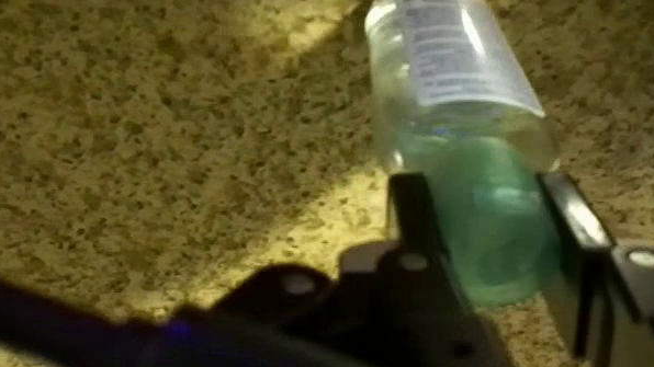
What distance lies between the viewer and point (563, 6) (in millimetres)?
239

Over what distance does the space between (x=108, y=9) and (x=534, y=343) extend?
203 mm

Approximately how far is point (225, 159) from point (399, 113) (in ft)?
0.370

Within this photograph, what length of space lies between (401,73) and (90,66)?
11.7 centimetres

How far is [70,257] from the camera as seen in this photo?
302 mm

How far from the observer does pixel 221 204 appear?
285 mm

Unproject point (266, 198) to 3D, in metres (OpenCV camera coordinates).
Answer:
(-0.021, 0.005, 0.284)

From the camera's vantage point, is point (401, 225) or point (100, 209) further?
point (100, 209)

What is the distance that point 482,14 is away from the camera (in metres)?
0.211

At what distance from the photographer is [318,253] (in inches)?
11.69

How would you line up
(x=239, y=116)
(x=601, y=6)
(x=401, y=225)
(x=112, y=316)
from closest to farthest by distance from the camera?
1. (x=401, y=225)
2. (x=601, y=6)
3. (x=239, y=116)
4. (x=112, y=316)

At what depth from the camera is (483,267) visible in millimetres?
149

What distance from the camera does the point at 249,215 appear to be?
0.288 metres

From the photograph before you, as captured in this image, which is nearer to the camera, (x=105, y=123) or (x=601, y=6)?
(x=601, y=6)

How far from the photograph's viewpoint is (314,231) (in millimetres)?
291

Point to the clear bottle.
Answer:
(462, 85)

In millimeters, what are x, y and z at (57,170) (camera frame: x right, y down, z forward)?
(-93, -5, 279)
